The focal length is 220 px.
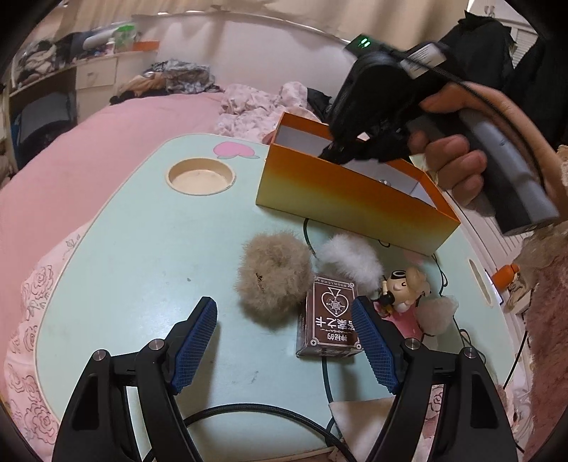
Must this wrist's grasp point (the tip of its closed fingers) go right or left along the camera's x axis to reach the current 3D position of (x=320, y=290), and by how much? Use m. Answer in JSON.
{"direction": "right", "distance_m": 0.024}

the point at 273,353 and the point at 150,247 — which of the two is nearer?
the point at 273,353

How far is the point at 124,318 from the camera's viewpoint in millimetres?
104

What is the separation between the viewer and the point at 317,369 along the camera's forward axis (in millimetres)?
122

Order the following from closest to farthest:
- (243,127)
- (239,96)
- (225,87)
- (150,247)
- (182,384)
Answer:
(182,384), (150,247), (243,127), (239,96), (225,87)

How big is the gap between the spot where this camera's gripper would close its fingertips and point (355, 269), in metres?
0.060

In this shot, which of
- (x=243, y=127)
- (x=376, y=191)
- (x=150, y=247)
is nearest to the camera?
(x=150, y=247)

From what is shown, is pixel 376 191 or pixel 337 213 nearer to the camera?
pixel 376 191

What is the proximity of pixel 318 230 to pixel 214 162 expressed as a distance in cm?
15.0

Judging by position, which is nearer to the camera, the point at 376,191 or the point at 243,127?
the point at 376,191

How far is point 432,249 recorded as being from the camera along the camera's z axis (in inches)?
9.80

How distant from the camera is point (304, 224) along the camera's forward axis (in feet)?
0.695

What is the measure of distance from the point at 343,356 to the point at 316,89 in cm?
140.0

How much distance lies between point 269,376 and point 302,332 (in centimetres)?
3.4

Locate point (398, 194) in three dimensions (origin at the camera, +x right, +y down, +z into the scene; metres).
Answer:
(0.107, -0.044, 0.181)

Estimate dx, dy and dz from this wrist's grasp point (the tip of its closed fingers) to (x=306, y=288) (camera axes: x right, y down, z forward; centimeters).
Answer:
(1.4, -0.6, 0.5)

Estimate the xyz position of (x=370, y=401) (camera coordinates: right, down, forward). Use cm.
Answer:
(5.9, 10.8, 11.1)

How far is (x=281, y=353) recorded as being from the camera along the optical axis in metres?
0.124

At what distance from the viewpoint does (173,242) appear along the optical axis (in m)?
0.154

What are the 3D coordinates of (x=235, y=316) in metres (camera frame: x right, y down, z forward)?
(-0.031, 0.048, 0.132)

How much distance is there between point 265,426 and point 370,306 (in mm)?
89

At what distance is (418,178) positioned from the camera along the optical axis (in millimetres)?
292

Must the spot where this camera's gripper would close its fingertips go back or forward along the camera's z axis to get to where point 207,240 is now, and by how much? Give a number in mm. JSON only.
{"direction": "forward", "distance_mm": 35}

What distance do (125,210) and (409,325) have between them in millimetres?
276

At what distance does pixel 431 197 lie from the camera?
10.39 inches

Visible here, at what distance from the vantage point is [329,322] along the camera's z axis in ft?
0.415

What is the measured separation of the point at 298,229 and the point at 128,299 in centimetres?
15.5
